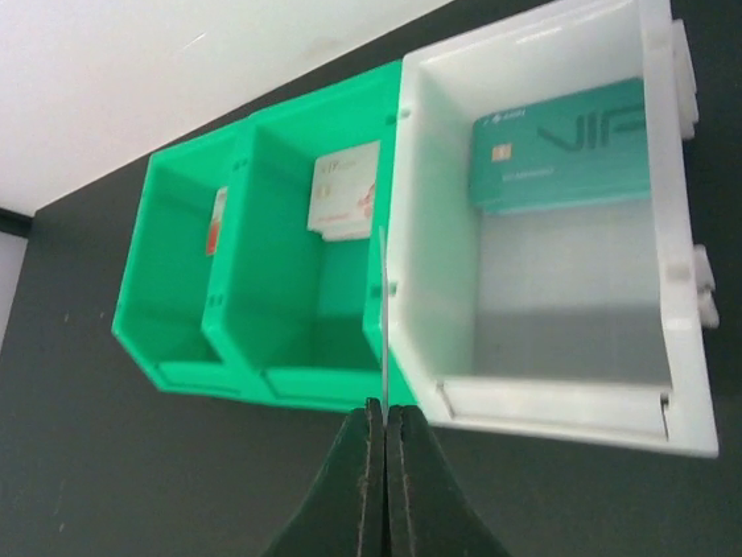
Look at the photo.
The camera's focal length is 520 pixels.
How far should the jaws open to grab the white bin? 118 millimetres
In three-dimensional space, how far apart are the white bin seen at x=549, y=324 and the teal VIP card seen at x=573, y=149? 88 millimetres
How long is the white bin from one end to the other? 186 millimetres
